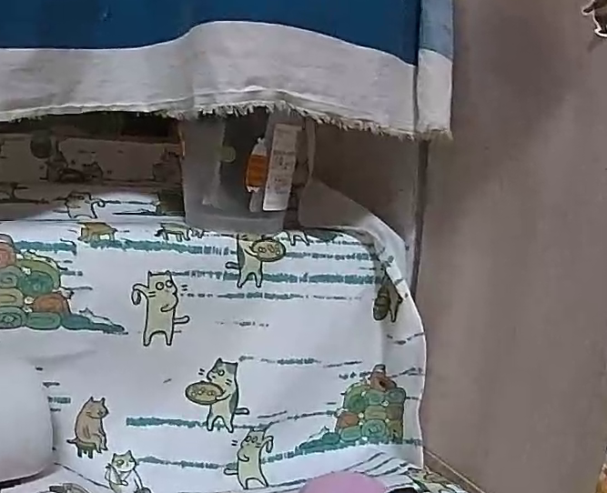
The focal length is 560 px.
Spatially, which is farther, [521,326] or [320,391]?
[320,391]

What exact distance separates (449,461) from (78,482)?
269 mm

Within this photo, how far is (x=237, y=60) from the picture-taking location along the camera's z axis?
0.308 metres

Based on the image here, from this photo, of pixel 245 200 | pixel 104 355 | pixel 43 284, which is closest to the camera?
pixel 43 284

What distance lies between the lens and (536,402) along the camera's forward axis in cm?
33.5

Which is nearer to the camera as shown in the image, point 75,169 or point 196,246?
point 196,246

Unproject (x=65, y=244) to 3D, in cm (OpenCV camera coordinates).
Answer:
(-14.7, -0.4, 32.5)

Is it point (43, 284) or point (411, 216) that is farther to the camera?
point (411, 216)

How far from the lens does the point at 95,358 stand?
33.9cm

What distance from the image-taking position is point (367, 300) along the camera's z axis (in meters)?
0.440

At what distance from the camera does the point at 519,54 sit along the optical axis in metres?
0.351

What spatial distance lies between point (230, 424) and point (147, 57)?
10.40 inches

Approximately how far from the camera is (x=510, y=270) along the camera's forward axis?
14.36 inches

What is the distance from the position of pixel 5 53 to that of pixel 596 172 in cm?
35.5

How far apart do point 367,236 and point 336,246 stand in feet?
0.113

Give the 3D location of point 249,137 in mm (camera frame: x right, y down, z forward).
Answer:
(-33, -71, 362)

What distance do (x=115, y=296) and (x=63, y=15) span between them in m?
0.189

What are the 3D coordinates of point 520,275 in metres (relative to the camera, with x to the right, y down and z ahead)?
(0.147, 0.014, 0.357)

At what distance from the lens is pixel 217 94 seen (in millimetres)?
310

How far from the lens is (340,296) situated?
0.424 m

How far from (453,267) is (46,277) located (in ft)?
0.941

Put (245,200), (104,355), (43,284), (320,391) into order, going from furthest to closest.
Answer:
(320,391)
(245,200)
(104,355)
(43,284)

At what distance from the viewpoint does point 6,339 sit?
30.6cm
